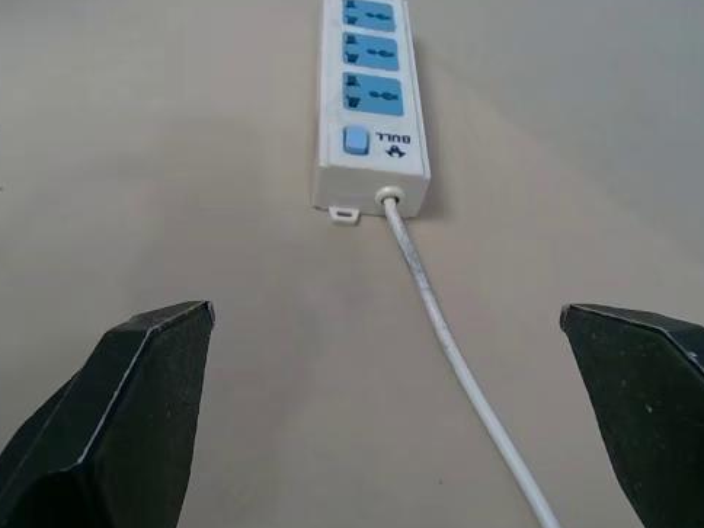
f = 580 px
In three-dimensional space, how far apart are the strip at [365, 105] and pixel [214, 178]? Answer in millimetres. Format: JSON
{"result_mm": 93}
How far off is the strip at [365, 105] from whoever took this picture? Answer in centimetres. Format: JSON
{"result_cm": 32.0}
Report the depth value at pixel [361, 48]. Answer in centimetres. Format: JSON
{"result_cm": 35.0}
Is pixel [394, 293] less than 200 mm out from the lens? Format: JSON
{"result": false}
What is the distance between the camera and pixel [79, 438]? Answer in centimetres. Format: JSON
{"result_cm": 6.0}
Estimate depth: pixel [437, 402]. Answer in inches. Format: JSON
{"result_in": 10.4}
